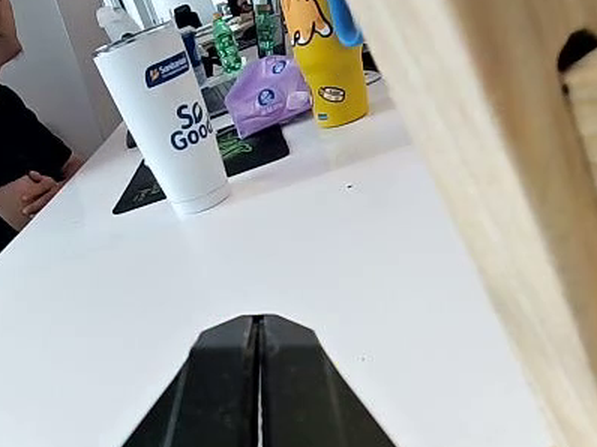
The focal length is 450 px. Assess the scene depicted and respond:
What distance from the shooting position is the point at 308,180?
1.512 feet

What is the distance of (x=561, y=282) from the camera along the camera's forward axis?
0.265ft

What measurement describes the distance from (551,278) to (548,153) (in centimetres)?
2.1

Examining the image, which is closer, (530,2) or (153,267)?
(530,2)

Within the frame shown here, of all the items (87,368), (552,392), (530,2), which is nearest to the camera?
(530,2)

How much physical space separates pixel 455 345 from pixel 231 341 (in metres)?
0.15

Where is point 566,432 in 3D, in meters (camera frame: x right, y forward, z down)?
(0.060, 0.103, 0.047)

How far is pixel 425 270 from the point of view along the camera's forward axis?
0.893 ft

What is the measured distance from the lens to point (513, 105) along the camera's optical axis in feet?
0.24

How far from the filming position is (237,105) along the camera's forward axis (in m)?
0.68

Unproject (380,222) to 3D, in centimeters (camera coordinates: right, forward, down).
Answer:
(5.9, 34.4, 0.1)

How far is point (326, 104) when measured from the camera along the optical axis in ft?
1.98

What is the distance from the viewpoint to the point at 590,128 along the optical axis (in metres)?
0.07

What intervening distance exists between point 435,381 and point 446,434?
28 mm

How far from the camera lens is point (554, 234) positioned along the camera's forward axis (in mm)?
78

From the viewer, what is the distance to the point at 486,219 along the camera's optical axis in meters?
0.09

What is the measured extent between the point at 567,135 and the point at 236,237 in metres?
0.33

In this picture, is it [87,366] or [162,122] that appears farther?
[162,122]

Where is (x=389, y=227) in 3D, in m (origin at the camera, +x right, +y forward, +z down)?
(0.063, 0.333, 0.004)

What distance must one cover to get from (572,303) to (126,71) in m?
0.42

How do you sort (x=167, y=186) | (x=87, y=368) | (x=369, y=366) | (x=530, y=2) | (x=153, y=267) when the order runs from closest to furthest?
(x=530, y=2), (x=369, y=366), (x=87, y=368), (x=153, y=267), (x=167, y=186)

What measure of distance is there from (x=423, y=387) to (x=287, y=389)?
0.14 metres

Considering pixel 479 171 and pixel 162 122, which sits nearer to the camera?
pixel 479 171
